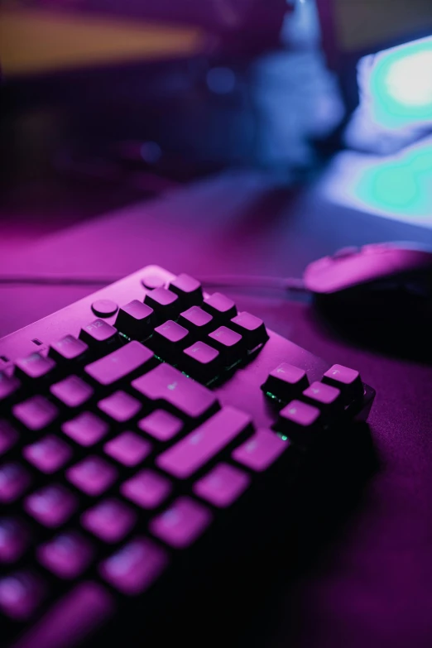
How wide does the hand have to open to take the black keycap @ (135, 320)? Measure in millimeters. Tell me briefly. -> 19 millimeters
Which lies at the greater depth: the black keycap @ (135, 320) or the keycap @ (204, 443)? Answer in a sentence. -> The black keycap, it's more distant.
